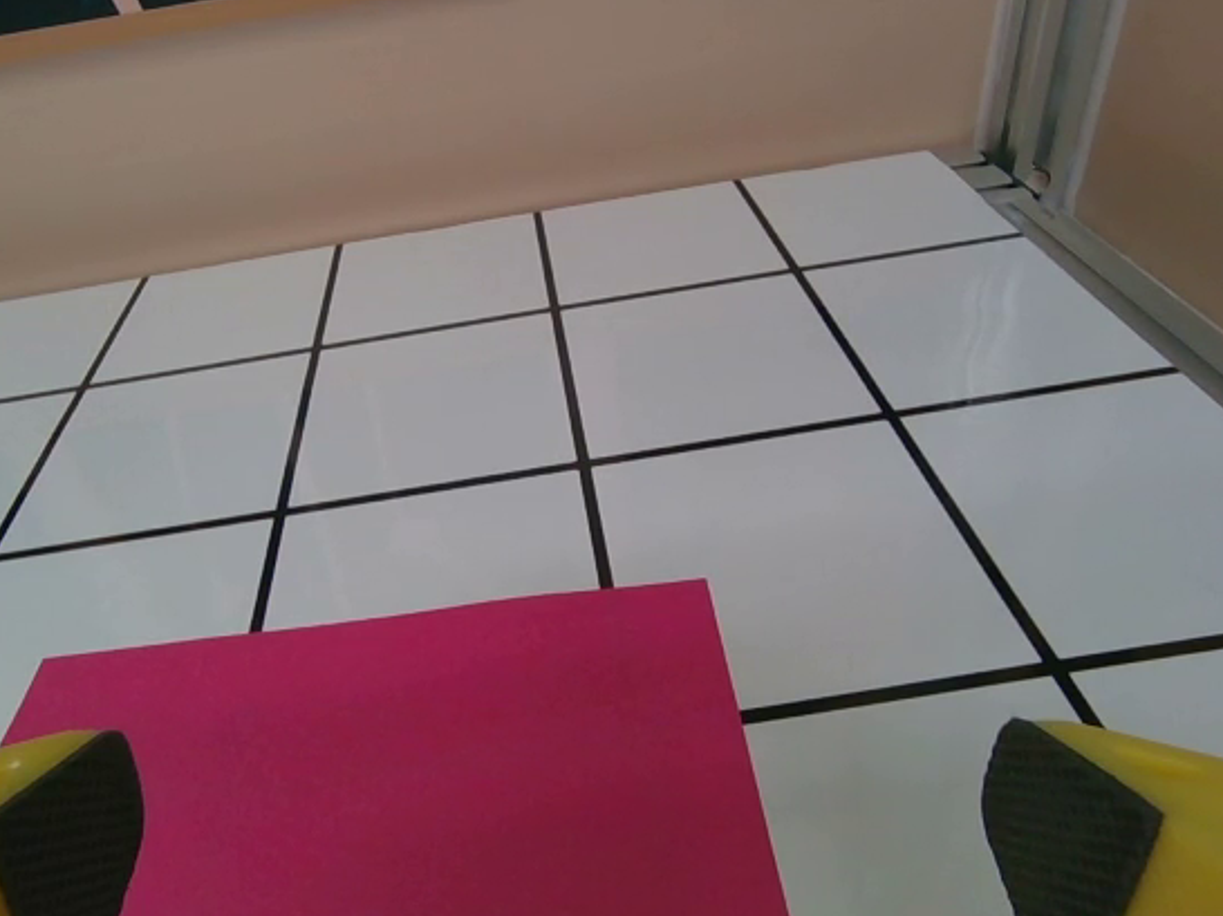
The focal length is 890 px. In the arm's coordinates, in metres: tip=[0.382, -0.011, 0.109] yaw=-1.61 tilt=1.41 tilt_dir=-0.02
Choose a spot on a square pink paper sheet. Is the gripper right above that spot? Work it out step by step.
Square pink paper sheet: at (399, 764)
Going straight down, the gripper lands: below the picture
Offset right in the picture: about -0.051 m
Offset up in the picture: about 0.071 m
Picture right, in the arm's axes = (cos(yaw), sin(yaw)) = (cos(-1.61), sin(-1.61)) = (-0.039, -0.999)
Picture up, in the arm's axes = (-sin(yaw), cos(yaw)) = (0.999, -0.039)
Move = offset right * picture right + offset up * picture up = -0.051 * (-0.039, -0.999) + 0.071 * (0.999, -0.039) = (0.073, 0.048) m
Goal = tip + move = (0.382, -0.011) + (0.073, 0.048) = (0.455, 0.037) m
Length of the move = sqrt(0.073^2 + 0.048^2) = 0.087 m
Lined up (within 0.02 m)? 0.087 >= 0.02, so no
